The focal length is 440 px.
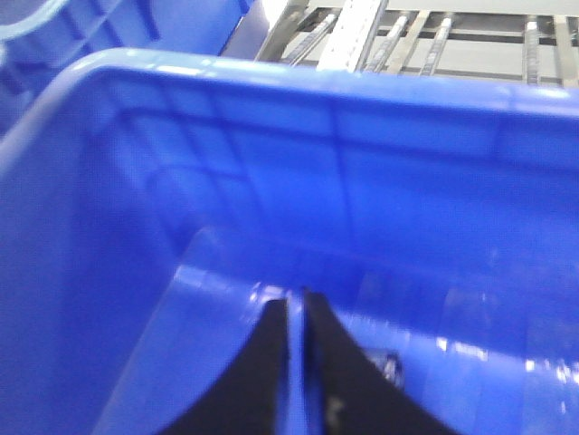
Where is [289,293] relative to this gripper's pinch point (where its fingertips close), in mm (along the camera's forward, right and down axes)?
(180, -3, 25)

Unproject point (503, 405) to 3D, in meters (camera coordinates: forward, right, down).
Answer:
(0.240, 0.113, 0.106)

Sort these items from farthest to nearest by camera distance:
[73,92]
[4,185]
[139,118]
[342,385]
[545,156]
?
[139,118] → [73,92] → [4,185] → [545,156] → [342,385]

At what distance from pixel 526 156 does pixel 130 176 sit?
0.21 m

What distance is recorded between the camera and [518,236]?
0.21m

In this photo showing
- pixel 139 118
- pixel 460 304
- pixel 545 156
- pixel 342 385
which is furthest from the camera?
pixel 460 304

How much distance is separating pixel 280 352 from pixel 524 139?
0.13 metres

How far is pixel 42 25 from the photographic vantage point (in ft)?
0.83

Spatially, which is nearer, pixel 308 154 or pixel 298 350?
pixel 308 154

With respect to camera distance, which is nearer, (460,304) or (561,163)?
(561,163)

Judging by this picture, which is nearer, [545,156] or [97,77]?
[545,156]

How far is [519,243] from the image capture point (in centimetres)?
21.5

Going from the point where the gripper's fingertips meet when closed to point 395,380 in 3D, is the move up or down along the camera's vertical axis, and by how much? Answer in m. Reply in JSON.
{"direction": "down", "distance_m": 0.059}

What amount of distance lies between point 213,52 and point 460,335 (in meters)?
0.34

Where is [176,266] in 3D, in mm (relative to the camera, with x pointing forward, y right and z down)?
(322, -84, 43)

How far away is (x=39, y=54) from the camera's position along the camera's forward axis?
25.8 cm

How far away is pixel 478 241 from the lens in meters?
0.23

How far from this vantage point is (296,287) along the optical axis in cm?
29.8

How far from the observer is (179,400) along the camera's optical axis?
10.81 inches

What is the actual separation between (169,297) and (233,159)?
0.416 feet

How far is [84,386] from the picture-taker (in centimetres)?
25.9

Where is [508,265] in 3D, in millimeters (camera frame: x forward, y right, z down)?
(235, 113, 30)

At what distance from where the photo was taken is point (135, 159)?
0.26 metres

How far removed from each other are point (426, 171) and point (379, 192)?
31mm

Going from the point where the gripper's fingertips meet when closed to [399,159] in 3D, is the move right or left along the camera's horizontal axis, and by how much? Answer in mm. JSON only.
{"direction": "right", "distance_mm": 45}

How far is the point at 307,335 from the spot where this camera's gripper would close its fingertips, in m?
0.02

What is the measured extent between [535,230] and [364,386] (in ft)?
0.54
